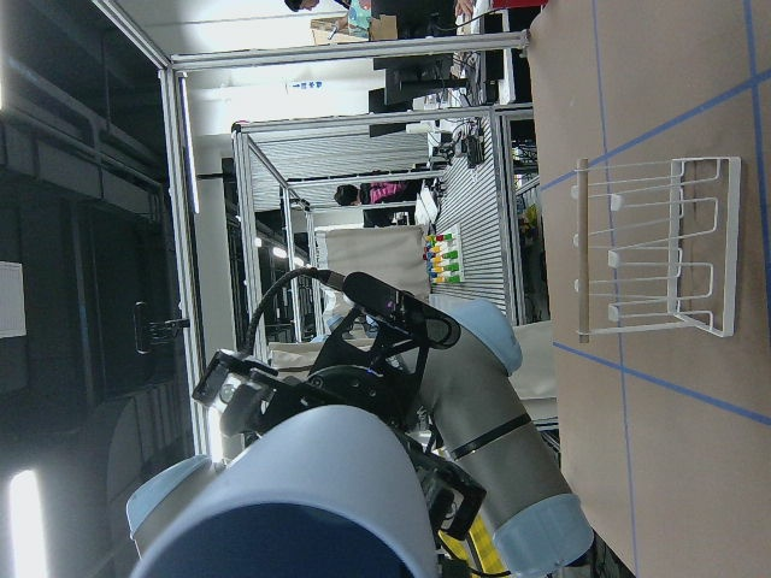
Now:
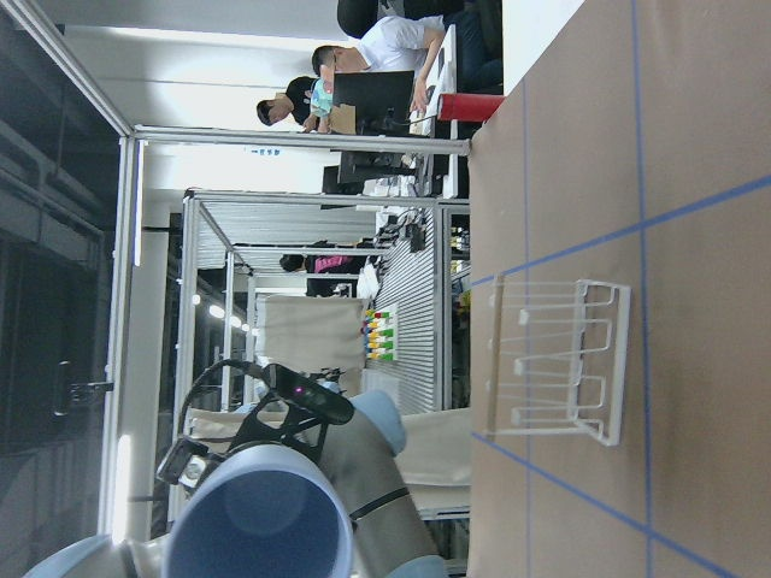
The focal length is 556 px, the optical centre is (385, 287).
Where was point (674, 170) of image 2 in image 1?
out of view
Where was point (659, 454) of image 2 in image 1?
out of view
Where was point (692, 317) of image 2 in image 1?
out of view
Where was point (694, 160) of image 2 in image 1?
out of view
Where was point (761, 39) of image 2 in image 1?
out of view
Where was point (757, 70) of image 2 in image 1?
out of view
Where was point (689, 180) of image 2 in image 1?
out of view
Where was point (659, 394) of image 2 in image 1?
out of view
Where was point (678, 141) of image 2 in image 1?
out of view
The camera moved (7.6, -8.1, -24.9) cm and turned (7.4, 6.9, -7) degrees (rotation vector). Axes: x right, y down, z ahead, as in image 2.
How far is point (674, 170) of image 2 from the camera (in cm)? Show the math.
Same point in image 1: out of view, so can't triangulate
Depth ≈ 66.7 cm
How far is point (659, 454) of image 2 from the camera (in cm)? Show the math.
Same point in image 1: out of view, so can't triangulate
Depth ≈ 67.9 cm
